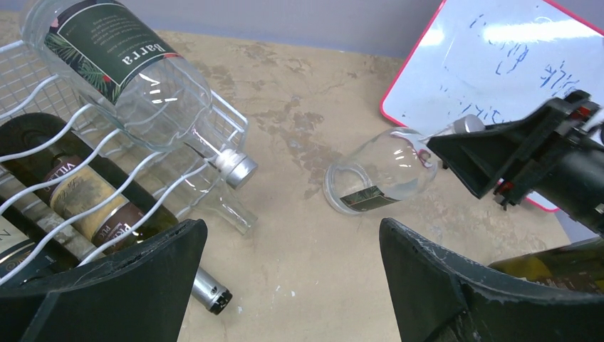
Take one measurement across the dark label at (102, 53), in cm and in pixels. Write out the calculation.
True span ≈ 7.3 cm
Opposite edges: (82, 77), (135, 16)
Apparent span = √((135 - 82)² + (77 - 16)²) = 81 px
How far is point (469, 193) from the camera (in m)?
0.602
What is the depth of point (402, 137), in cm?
36.6
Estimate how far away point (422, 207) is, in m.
0.546
